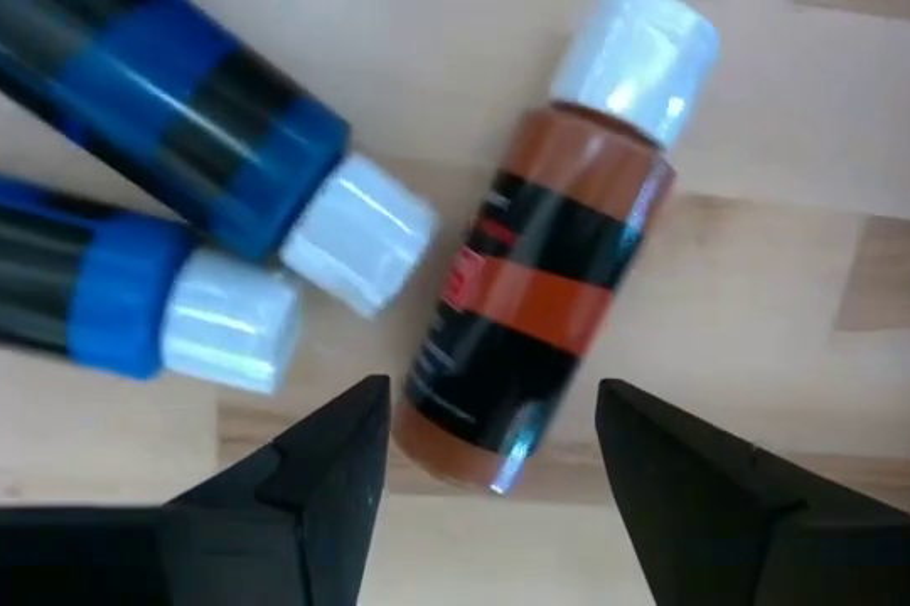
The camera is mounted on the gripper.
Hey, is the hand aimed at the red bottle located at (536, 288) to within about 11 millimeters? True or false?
False
